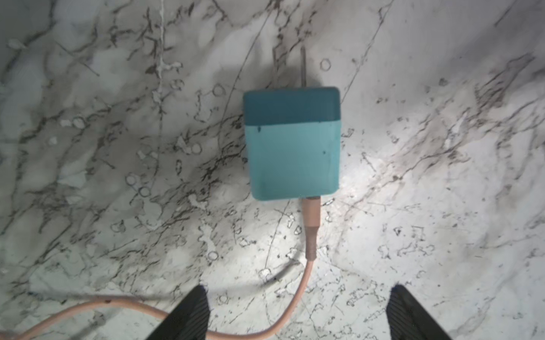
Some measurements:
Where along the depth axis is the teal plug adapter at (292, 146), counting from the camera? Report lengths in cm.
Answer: 10.0 cm
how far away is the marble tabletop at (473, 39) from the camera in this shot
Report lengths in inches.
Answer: 4.6 in
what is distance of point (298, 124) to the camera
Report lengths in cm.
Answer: 9.7 cm
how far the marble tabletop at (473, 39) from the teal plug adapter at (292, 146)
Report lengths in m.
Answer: 0.109 m
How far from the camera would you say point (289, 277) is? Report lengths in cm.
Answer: 14.7 cm
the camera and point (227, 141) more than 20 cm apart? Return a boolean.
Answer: false
